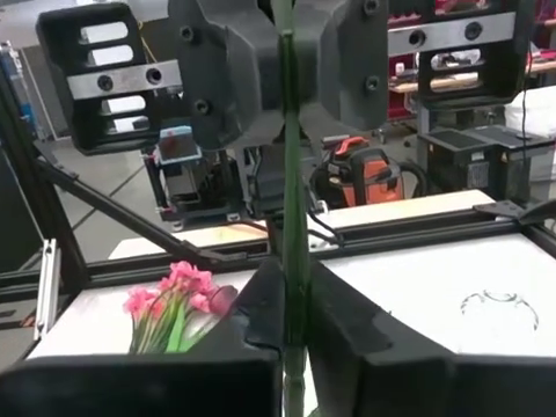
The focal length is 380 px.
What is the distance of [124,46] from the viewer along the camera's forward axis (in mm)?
145

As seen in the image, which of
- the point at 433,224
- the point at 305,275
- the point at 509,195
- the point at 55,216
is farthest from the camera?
the point at 509,195

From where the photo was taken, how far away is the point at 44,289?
55.2 cm

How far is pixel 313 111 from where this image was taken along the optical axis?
0.081 meters

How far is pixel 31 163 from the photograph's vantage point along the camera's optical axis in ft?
1.738

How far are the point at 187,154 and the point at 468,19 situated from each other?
2.559 metres

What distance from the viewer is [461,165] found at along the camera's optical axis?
6.567ft

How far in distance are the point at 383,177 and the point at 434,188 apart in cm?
47.1

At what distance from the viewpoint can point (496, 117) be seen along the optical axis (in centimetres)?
278.3

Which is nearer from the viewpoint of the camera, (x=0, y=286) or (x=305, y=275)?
(x=305, y=275)

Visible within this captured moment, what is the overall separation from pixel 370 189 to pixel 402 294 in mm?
1548

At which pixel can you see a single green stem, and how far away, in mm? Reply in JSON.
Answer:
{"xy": [289, 233], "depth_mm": 94}

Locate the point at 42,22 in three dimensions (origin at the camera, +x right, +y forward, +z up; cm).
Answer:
(-8.9, 13.6, 7.0)

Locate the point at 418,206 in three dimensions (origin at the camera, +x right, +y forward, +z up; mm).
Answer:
(263, 713, 3)

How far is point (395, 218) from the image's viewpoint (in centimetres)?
68.5

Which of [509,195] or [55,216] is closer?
[55,216]

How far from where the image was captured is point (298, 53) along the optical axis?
0.068m

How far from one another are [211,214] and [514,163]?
195.0 cm
